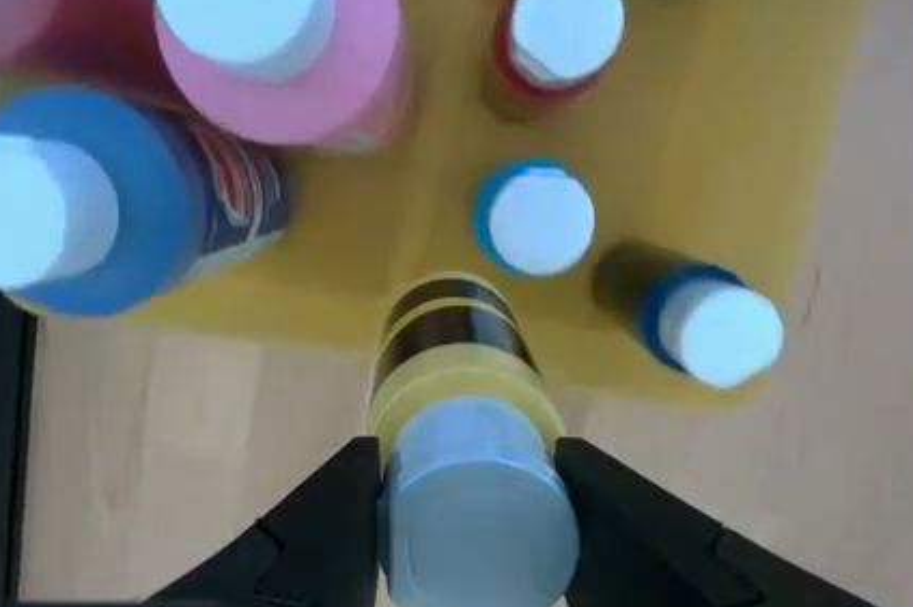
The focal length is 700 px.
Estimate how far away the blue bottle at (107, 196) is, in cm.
15.3
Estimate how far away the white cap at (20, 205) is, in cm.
13.0
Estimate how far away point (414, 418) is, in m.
0.104
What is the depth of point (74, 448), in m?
0.314
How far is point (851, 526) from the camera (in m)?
0.300
